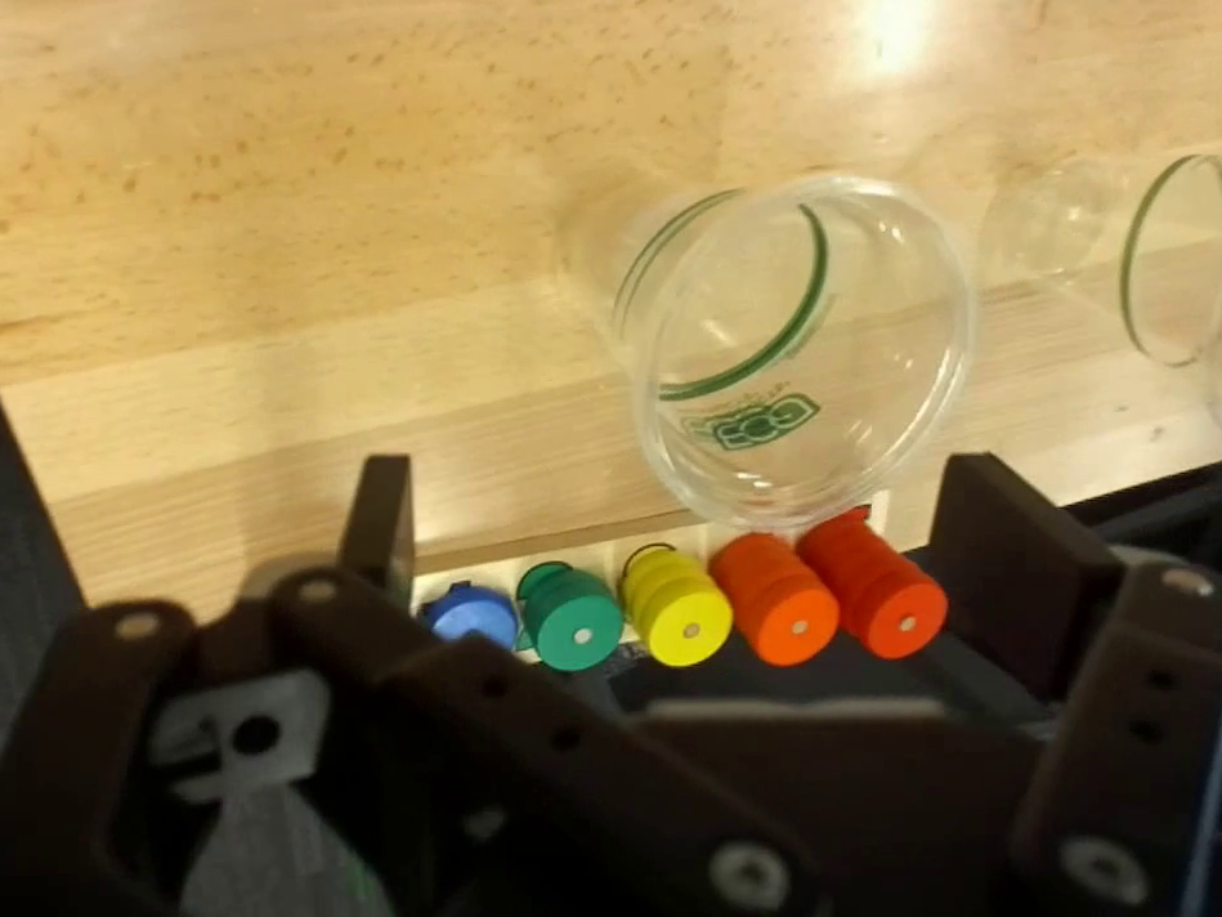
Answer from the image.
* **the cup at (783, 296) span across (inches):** 3.6
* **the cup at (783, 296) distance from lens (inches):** 14.2
